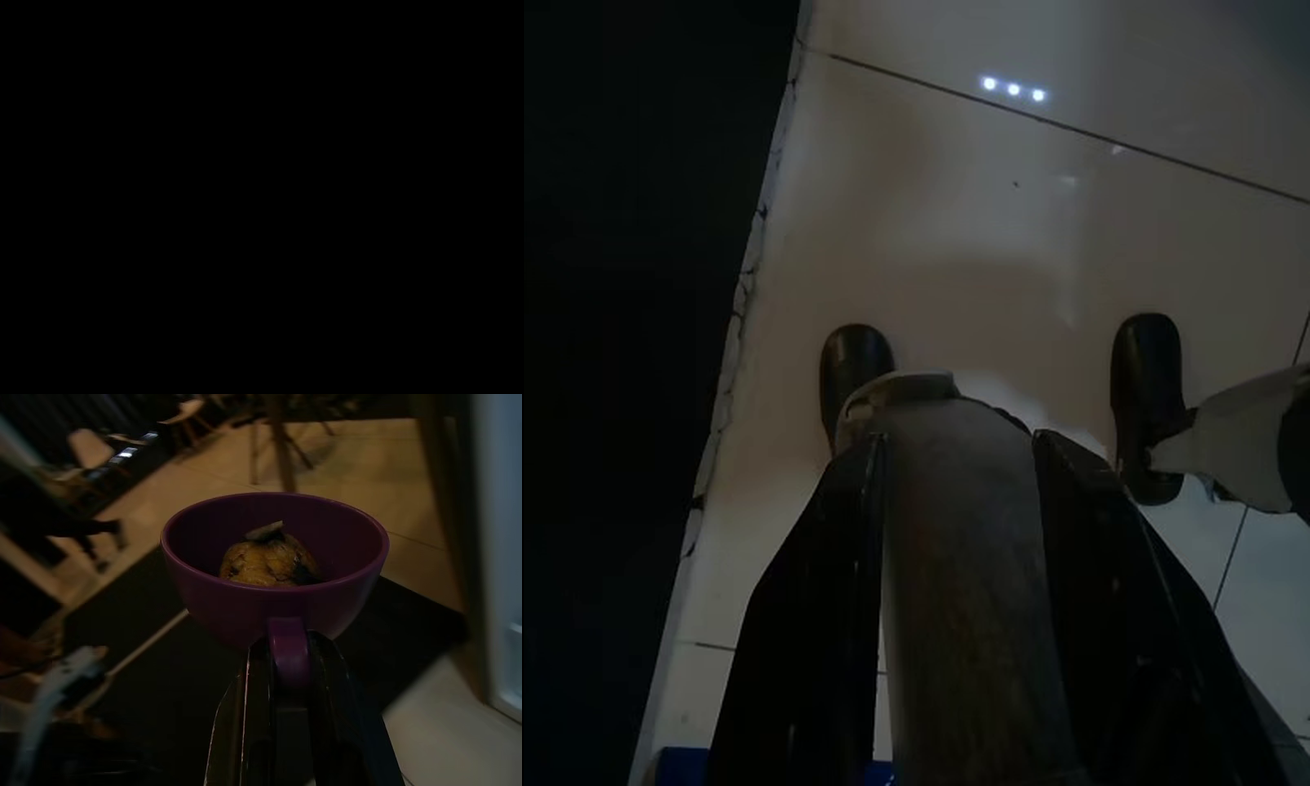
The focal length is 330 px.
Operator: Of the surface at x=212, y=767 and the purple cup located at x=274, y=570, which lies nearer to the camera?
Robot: The surface at x=212, y=767.
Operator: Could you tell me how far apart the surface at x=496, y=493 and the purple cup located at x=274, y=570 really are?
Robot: 37.3 centimeters.
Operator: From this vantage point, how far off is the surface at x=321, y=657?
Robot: 8.5 centimeters.
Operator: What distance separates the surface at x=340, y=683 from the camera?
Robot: 7.6 centimeters.
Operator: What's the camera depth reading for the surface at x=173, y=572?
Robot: 12.3 centimeters.
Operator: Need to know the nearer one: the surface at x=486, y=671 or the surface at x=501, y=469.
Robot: The surface at x=501, y=469.
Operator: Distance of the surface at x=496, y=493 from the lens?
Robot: 38.6 centimeters.
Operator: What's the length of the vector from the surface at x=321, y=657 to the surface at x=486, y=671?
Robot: 66.3 centimeters.
